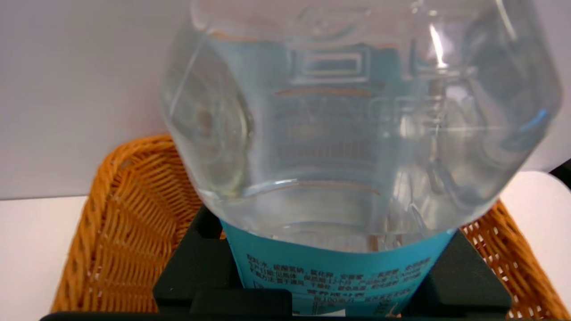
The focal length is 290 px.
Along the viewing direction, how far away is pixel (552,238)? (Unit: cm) Roughly 31.5 cm
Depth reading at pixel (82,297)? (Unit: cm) Roughly 16.1 cm
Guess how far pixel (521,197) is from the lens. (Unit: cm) Roughly 34.6 cm
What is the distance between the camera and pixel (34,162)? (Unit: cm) Roughly 24.1 cm
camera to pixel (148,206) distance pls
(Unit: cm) Roughly 23.3 cm
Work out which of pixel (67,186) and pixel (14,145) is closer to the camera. Pixel (14,145)
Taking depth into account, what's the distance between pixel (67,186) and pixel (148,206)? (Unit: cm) Roughly 10.7 cm
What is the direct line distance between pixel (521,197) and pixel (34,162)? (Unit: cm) Roughly 50.8 cm
